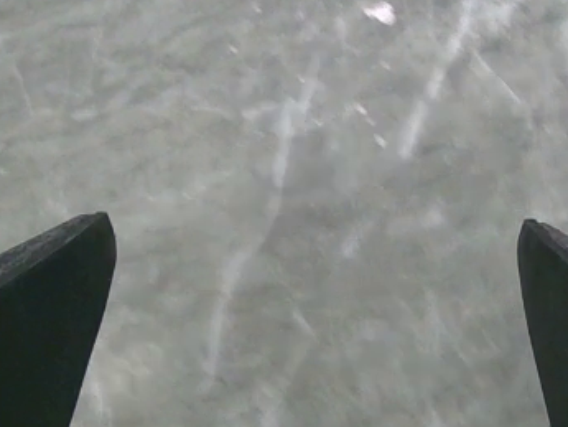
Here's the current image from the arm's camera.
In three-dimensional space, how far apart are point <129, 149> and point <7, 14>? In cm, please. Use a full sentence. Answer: The real-world distance between point <129, 149> and point <7, 14> is approximately 9 centimetres.
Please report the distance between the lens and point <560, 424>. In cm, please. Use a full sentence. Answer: The distance between the lens and point <560, 424> is 12 centimetres.
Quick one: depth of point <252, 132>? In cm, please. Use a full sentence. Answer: In this image, the depth of point <252, 132> is roughly 27 centimetres.
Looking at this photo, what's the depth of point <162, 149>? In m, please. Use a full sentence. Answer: In camera coordinates, point <162, 149> has a depth of 0.27 metres.
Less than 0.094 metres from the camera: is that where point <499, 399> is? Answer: no
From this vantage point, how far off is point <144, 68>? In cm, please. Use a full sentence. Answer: Along the camera's viewing axis, point <144, 68> is 29 centimetres out.
